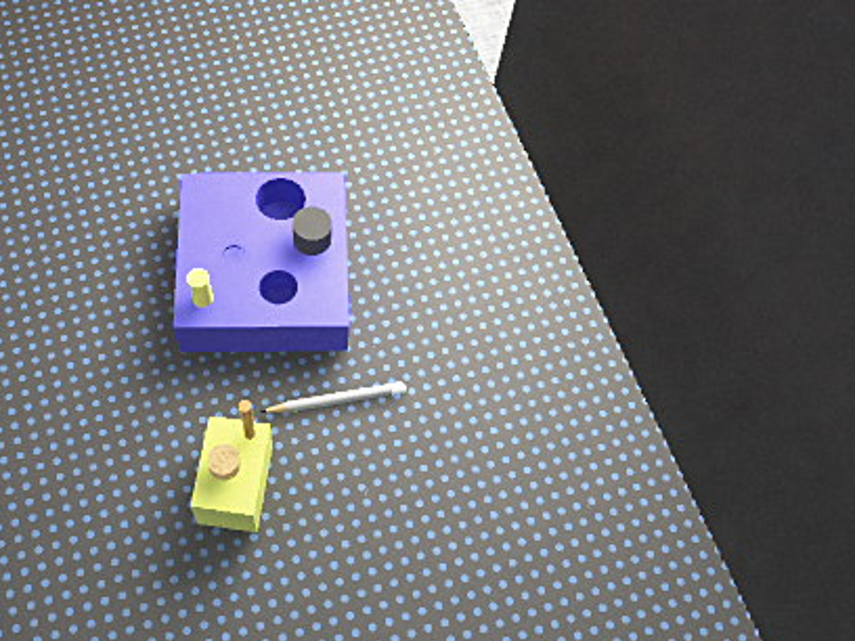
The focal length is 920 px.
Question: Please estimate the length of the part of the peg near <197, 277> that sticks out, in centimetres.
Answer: 3

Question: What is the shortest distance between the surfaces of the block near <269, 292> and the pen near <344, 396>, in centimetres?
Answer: 4

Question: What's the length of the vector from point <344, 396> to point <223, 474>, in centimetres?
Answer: 13

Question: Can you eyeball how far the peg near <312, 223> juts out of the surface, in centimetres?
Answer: 2

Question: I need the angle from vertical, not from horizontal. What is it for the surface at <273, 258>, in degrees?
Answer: 89

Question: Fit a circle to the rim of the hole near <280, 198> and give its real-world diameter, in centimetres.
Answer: 4

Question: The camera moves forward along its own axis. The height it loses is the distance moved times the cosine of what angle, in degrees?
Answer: 28

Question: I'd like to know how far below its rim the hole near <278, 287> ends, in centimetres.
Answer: 3

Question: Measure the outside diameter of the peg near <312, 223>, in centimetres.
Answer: 3

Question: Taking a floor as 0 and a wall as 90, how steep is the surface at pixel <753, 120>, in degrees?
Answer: 90

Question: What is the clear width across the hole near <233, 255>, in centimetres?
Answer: 2

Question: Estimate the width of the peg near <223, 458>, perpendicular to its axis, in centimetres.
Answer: 2

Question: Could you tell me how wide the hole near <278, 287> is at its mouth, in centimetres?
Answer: 3

